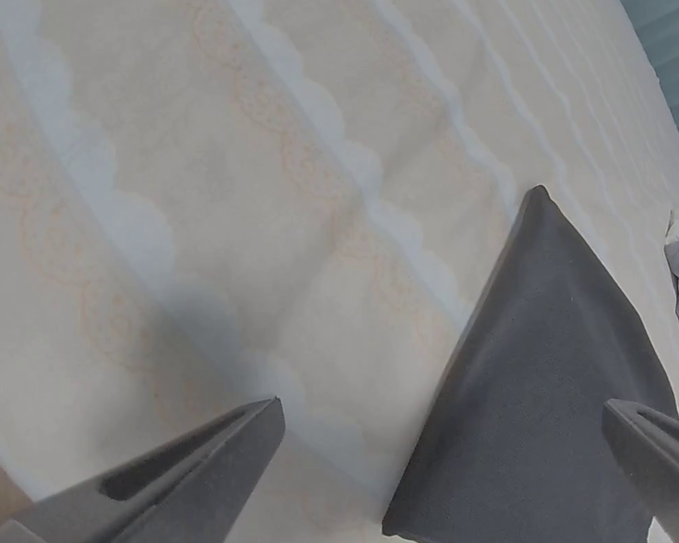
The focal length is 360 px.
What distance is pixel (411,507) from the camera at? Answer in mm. approx. 115 mm
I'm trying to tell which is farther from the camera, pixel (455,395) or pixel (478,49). pixel (478,49)
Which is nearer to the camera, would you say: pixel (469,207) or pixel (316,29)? pixel (316,29)
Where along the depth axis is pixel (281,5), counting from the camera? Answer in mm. approx. 127 mm
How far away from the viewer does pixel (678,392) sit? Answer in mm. approx. 325 mm
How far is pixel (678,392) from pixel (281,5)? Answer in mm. approx. 580 mm
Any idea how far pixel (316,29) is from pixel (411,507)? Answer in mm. approx. 190 mm
